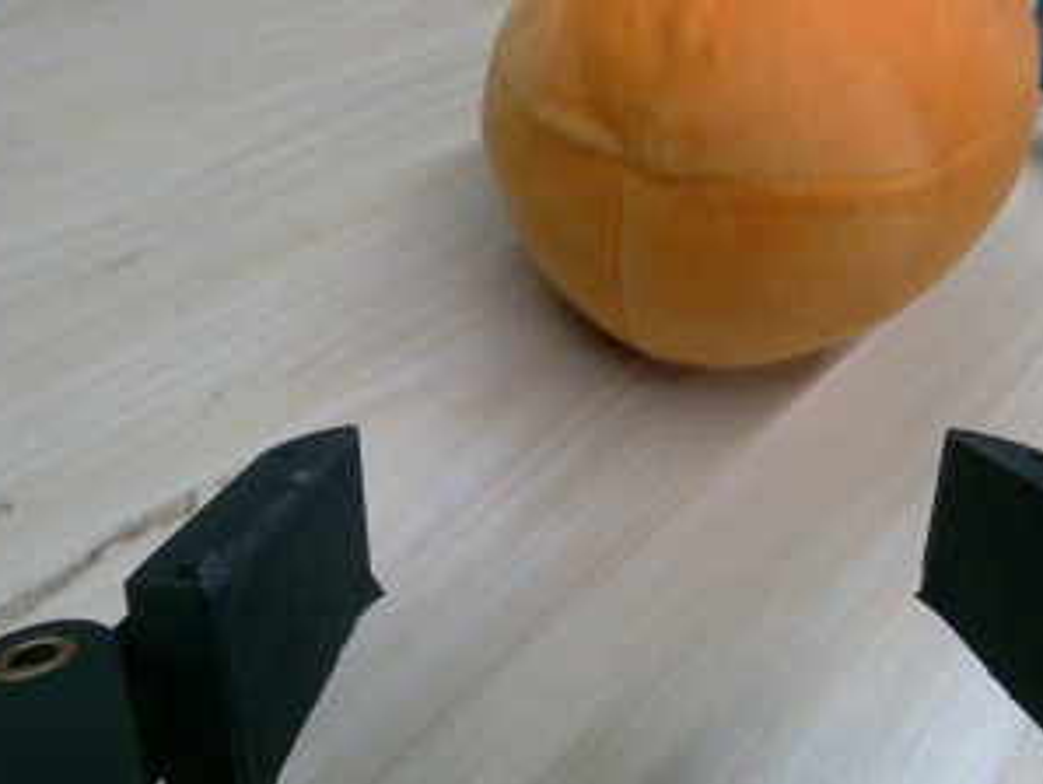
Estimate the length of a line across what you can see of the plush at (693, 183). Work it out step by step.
Physical size ≈ 10.7 cm
Opposite edges: (498, 183), (1013, 183)
Apparent size = 1013 - 498 = 515 px
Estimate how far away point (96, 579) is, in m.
0.154
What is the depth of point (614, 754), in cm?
14.4
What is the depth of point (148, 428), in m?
0.177
